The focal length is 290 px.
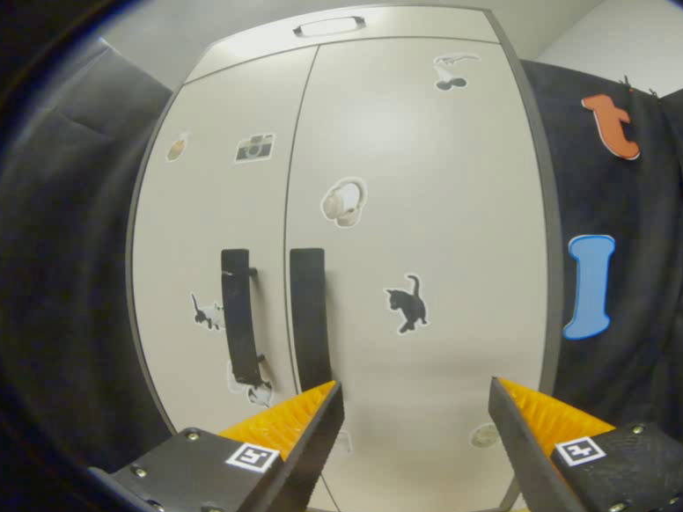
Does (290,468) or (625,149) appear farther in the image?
(625,149)

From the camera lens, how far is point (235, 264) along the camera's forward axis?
24.9 cm

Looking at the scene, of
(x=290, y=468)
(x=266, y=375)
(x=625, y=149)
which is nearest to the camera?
(x=290, y=468)

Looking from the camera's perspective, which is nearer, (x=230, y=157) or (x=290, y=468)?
(x=290, y=468)

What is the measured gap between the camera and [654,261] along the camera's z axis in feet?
1.302

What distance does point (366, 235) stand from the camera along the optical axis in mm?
258

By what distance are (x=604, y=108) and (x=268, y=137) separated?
3.001 feet

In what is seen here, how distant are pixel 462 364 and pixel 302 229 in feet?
0.700

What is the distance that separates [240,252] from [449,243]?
0.190 m

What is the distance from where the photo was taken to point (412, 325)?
24.4 centimetres

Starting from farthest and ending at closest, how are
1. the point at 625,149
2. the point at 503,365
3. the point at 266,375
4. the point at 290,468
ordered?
the point at 625,149, the point at 266,375, the point at 503,365, the point at 290,468

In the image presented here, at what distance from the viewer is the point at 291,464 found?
0.073 m

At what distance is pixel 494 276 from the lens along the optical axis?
227 millimetres

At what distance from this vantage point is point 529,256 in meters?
0.219

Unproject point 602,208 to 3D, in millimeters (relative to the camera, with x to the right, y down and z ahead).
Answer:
(635, -149, 472)

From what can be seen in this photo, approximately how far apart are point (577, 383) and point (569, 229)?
505 millimetres

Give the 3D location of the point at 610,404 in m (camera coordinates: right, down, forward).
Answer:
(0.809, 0.550, 0.461)

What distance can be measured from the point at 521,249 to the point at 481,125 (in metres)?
0.152

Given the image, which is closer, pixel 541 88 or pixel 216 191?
pixel 216 191

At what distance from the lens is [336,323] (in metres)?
0.261

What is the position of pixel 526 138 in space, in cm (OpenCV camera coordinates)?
(18.1, -14.4, 22.3)

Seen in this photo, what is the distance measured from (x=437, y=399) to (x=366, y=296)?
140 mm

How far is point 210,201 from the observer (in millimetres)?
300
